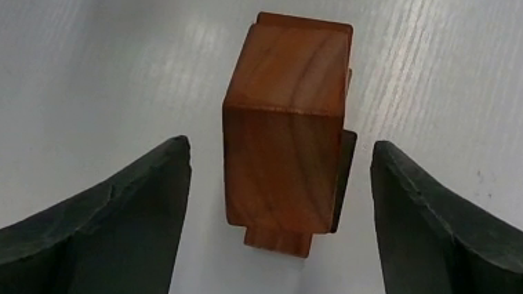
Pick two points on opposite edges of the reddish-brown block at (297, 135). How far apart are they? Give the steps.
Physical span ≈ 3.0 cm
Edges: (224, 128), (342, 140)
Span in pixels = √((342 − 224)² + (140 − 128)²) = 119 px
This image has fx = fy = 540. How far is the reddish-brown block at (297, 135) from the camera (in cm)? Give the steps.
Distance = focal length × physical span / span in pixels = 540 × 3.0 / 119 = 13.6 cm
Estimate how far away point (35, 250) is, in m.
0.074
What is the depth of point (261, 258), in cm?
25.3
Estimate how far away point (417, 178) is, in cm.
11.2
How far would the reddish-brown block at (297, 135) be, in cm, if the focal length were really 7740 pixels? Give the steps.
Distance = focal length × physical span / span in pixels = 7740 × 3.0 / 119 = 195.1 cm
